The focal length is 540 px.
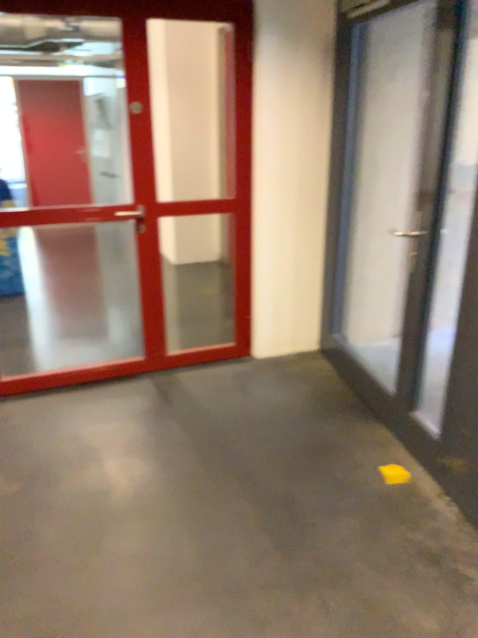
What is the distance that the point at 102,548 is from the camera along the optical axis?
81.7 inches

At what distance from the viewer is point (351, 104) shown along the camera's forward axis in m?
3.20

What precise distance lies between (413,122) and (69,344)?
279 cm

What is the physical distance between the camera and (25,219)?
2.84 m

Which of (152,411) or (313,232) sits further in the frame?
(313,232)

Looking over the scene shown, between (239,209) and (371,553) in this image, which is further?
(239,209)

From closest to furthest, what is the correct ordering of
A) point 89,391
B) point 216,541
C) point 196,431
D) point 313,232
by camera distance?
point 216,541, point 196,431, point 89,391, point 313,232

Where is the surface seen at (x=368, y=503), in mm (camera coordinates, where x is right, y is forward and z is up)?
(557, 2295, -817)

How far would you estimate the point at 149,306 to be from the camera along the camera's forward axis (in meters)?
3.35

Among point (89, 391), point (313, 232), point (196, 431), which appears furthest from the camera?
point (313, 232)

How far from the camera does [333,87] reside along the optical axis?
126 inches

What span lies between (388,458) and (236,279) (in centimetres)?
152

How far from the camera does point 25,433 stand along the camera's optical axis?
283cm

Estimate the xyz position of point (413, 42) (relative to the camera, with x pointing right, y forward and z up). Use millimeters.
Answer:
(1048, 3211, 1610)

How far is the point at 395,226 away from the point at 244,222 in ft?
3.40

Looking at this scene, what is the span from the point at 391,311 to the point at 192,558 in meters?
2.36

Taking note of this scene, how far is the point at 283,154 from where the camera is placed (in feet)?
10.8

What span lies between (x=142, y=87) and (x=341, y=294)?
69.6 inches

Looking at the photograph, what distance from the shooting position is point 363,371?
10.5 ft

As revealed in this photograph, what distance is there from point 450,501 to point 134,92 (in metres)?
2.58

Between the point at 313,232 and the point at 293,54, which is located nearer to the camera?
the point at 293,54

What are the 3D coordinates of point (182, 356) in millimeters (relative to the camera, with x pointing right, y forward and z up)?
(-375, 3582, -296)

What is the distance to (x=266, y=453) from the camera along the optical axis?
264cm
